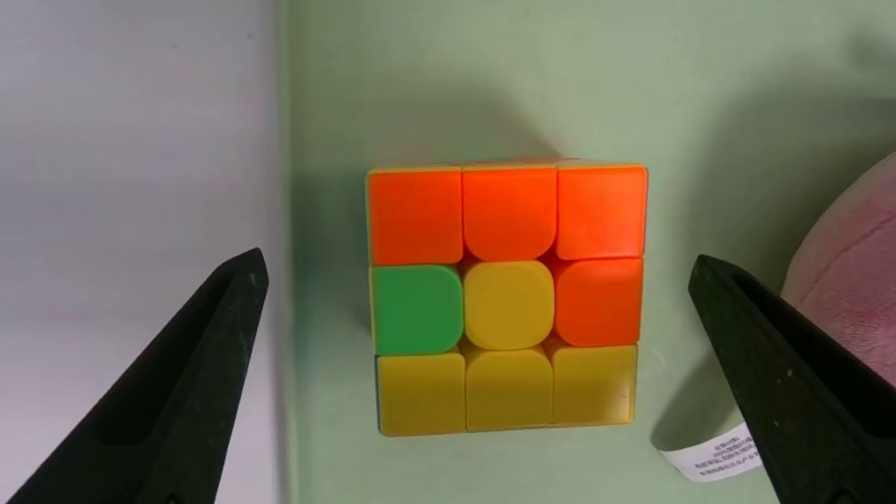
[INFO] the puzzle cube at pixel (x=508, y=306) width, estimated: 5.6 cm
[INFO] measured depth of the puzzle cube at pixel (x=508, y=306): 11.7 cm
